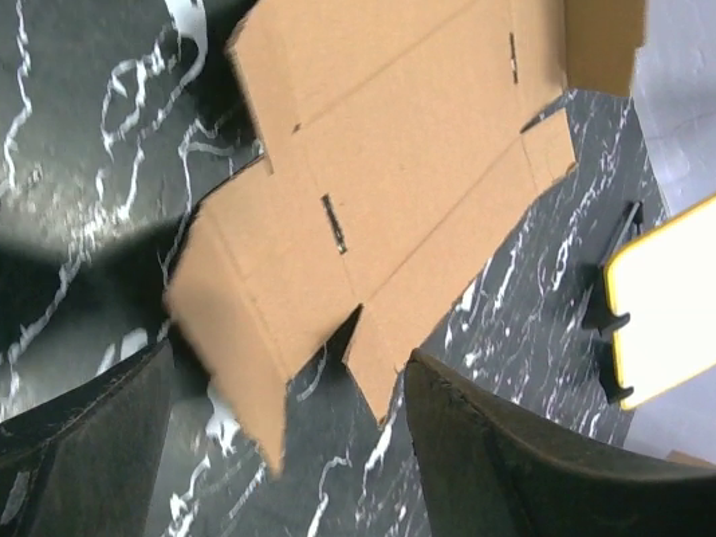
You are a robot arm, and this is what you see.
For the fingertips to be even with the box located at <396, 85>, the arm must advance 14.4 cm.
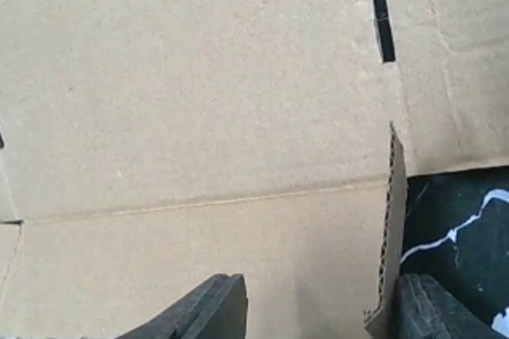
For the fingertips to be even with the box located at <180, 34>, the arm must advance 8.3 cm.
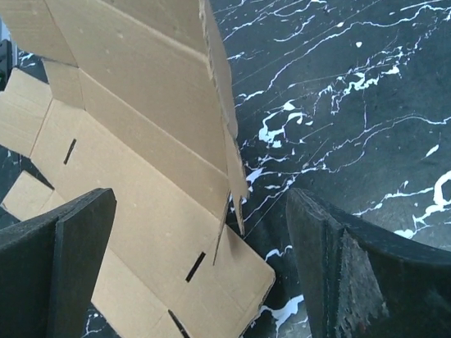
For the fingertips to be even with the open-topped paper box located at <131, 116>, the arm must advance 10.5 cm.
